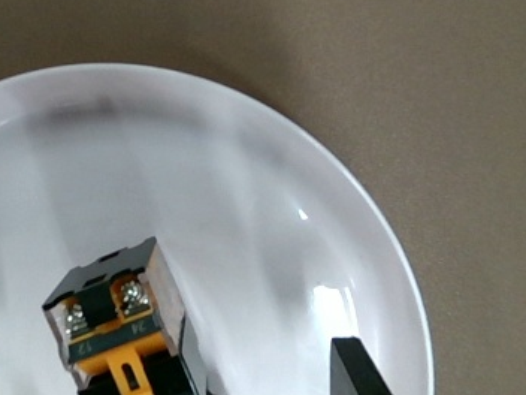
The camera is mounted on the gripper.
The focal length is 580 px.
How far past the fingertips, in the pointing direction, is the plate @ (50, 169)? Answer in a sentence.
The gripper's remaining advance to be level with the plate @ (50, 169) is 1.4 cm.
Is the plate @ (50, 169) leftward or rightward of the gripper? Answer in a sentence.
Compared with the jaws, the plate @ (50, 169) is off to the left.
